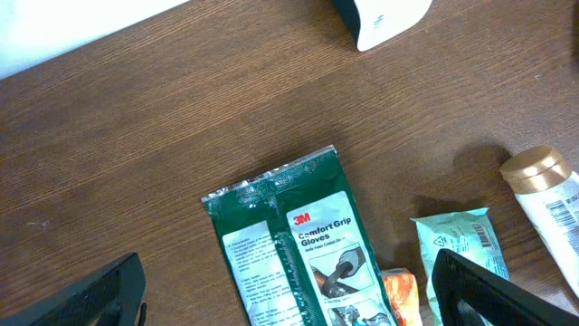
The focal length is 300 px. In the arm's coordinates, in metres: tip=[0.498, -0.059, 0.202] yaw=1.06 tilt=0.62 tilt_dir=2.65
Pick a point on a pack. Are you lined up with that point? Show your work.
Pack: pixel (300, 258)
Spot straight below the gripper: (292, 232)
Gap right in the image ≈ 0.008 m
Gap up in the image ≈ -0.023 m
Image right, in the arm's axes = (cos(yaw), sin(yaw)) = (cos(1.06), sin(1.06)) = (0.489, 0.872)
Image up, in the arm's axes = (-sin(yaw), cos(yaw)) = (-0.872, 0.489)
Move = gap right × image right + gap up × image up = 0.008 × (0.489, 0.872) + (-0.023) × (-0.872, 0.489) = (0.024, -0.004) m
New position = tip + move = (0.498, -0.059) + (0.024, -0.004) = (0.522, -0.063) m
Distance to move = √(0.024² + (-0.004)²) = 0.024 m
Lined up (within 0.02 m)? 0.024 ≥ 0.02, so no
